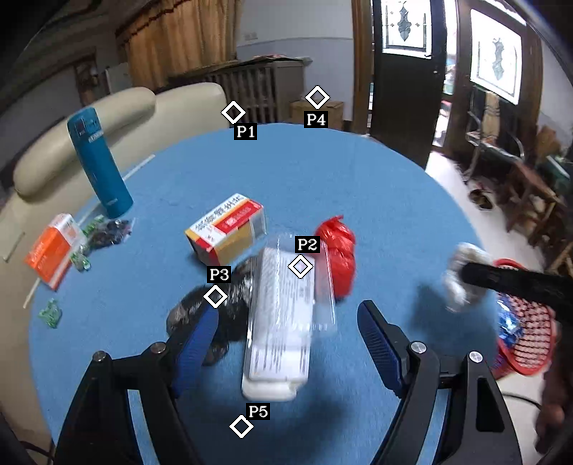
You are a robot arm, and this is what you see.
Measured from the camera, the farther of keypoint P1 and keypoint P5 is keypoint P1.
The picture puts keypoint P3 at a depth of 165mm.
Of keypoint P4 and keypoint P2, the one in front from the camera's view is keypoint P2.
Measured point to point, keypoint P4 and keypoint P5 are 2650mm apart.
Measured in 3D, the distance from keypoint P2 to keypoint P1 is 2270mm.
